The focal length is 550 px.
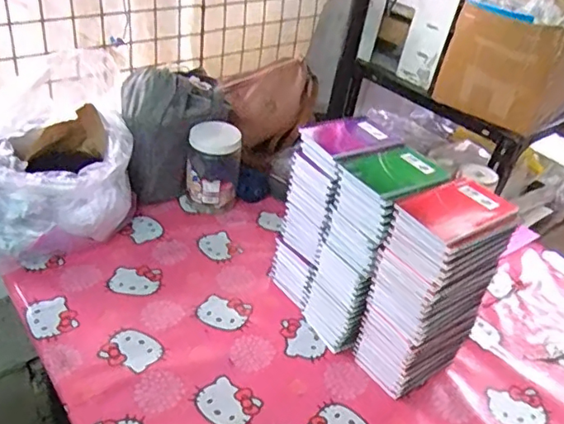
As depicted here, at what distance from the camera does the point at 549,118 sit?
47.28 inches

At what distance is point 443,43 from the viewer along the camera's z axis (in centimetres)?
120.8

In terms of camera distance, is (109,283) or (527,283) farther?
(527,283)

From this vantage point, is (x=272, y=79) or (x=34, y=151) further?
(x=272, y=79)

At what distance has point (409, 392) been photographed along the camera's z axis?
0.785 meters

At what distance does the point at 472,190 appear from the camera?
2.293 ft

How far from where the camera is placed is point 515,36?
1080mm

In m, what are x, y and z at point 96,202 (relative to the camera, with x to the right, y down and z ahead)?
(-0.314, -0.015, 0.911)

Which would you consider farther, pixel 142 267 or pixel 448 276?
pixel 142 267

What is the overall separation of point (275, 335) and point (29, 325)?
365 mm

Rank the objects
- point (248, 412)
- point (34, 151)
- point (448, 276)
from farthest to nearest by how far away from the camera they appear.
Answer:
point (34, 151), point (248, 412), point (448, 276)

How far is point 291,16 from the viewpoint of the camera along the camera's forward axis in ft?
4.205

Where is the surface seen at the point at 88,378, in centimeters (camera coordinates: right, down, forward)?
(-26.1, 22.6, 72.5)

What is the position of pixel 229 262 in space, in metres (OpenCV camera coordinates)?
(-0.091, 0.088, 0.956)

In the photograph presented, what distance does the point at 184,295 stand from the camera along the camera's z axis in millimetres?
876

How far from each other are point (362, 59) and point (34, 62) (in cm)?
77.8

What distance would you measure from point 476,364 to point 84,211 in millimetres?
672

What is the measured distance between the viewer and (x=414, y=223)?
0.670 metres

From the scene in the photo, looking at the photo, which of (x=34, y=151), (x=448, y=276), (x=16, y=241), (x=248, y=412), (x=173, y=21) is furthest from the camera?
(x=173, y=21)

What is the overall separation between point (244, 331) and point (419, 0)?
84.1 centimetres

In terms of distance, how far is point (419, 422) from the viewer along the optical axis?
0.751 meters

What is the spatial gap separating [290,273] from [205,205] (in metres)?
0.254

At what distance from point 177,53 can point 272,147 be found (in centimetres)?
28.6
